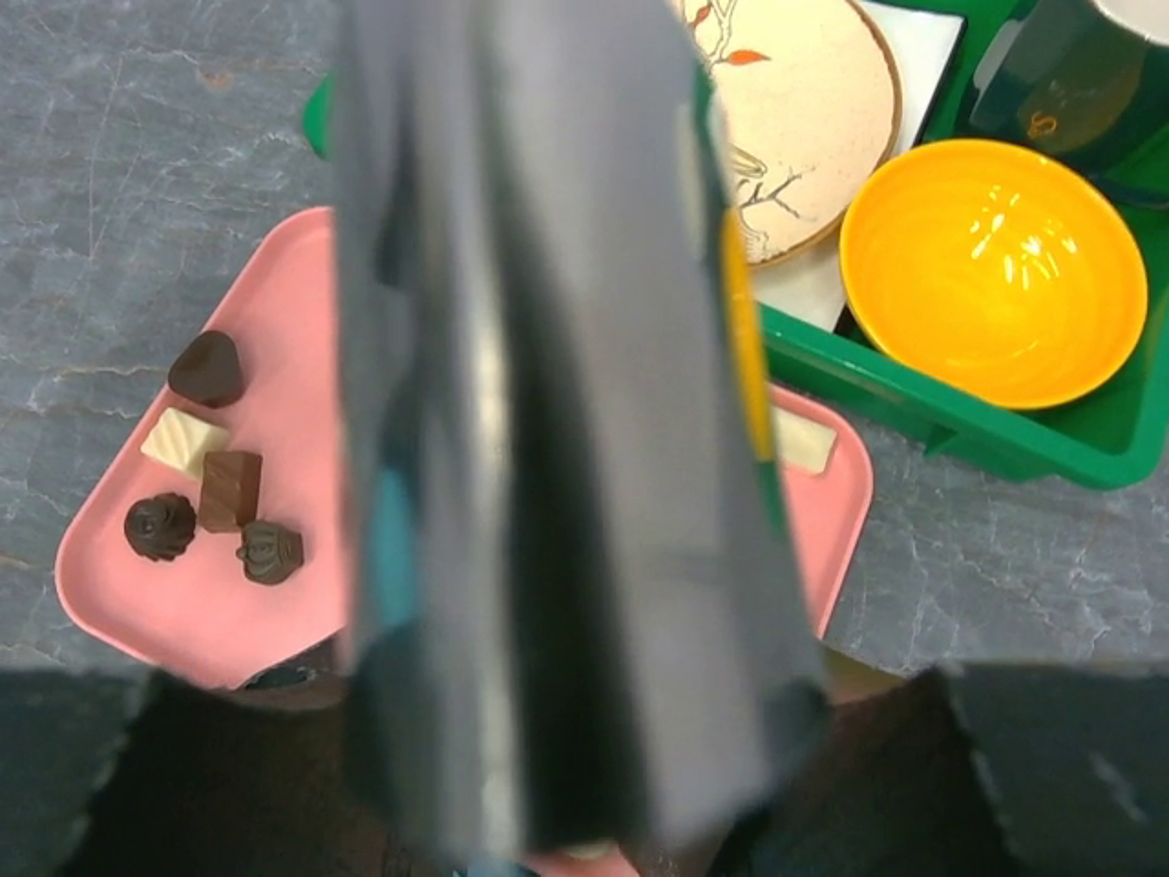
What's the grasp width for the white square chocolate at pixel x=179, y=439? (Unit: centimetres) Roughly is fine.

My estimate is 3 centimetres.

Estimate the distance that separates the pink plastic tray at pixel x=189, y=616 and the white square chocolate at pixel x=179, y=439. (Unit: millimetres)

76 millimetres or so.

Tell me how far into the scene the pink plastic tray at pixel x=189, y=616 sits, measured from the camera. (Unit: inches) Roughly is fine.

Somewhere near 12 inches.

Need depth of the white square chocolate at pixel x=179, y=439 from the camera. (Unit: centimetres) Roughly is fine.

Close to 31 centimetres.

